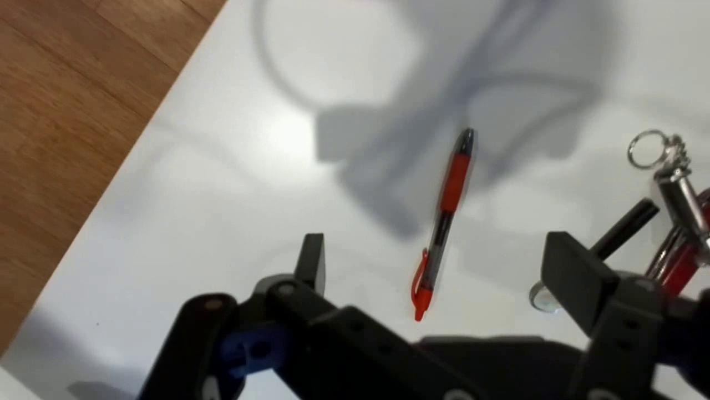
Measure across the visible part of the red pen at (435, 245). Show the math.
Physical span ≈ 15.3 cm
Opposite edges: (414, 317), (471, 128)
Span in pixels = √((471 - 414)² + (317 - 128)²) = 197 px
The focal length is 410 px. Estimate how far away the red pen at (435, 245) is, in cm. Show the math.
Distance = focal length × physical span / span in pixels = 410 × 15.3 / 197 = 31.8 cm
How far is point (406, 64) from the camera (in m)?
0.267
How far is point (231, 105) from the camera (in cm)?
27.1
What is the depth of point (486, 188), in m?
0.296
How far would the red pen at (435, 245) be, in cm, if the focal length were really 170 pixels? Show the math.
Distance = focal length × physical span / span in pixels = 170 × 15.3 / 197 = 13.2 cm
